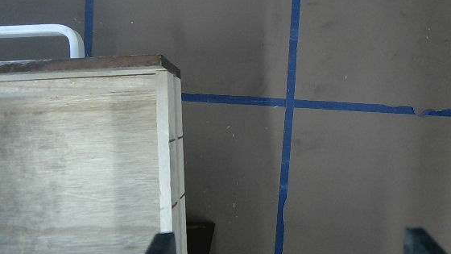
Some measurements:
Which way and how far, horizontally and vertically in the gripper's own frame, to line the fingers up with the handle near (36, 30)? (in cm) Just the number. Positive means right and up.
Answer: [-19.9, 10.1]
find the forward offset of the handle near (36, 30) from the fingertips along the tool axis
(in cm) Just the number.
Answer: 16.0
